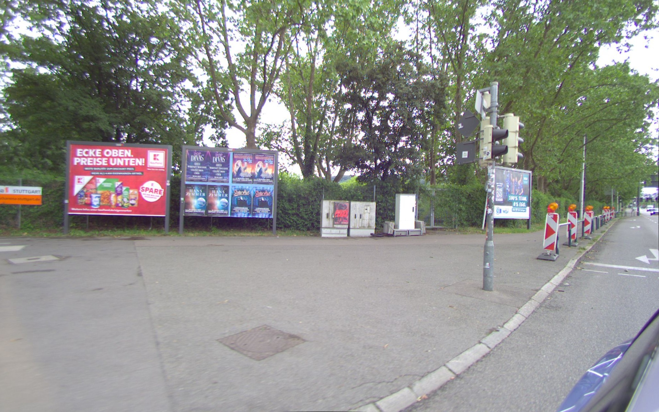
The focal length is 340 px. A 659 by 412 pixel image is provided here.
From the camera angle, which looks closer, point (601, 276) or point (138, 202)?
point (601, 276)

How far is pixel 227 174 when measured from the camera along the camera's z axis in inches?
548

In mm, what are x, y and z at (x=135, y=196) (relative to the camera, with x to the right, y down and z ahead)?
(-7440, -228, 13367)

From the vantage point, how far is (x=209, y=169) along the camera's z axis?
13.8 meters

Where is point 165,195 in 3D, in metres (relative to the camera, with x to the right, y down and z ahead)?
(-6.33, -0.26, 13.49)

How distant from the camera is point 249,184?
1407 centimetres

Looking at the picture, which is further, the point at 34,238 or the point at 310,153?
the point at 310,153

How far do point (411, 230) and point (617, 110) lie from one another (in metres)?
23.5

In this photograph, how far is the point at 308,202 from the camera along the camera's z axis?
15.8m

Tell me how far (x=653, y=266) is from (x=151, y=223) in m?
17.1

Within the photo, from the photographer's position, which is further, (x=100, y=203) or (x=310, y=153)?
(x=310, y=153)

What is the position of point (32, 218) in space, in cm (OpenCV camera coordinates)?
(-1203, 65, 1398)

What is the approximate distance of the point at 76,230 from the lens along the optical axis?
13615 millimetres

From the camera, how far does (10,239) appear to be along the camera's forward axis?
11.7m

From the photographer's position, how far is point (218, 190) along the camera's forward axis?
13.8m

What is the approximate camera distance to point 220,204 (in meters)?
13.9

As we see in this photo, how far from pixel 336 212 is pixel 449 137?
4198 centimetres

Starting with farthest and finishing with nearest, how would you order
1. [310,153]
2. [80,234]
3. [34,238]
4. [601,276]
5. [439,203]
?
[310,153] > [439,203] > [80,234] > [34,238] > [601,276]

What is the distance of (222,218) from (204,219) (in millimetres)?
803

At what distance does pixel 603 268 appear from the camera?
8.68 metres

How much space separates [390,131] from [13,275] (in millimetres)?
13849

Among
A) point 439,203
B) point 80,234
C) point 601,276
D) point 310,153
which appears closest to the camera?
point 601,276

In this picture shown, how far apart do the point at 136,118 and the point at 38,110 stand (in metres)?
7.39
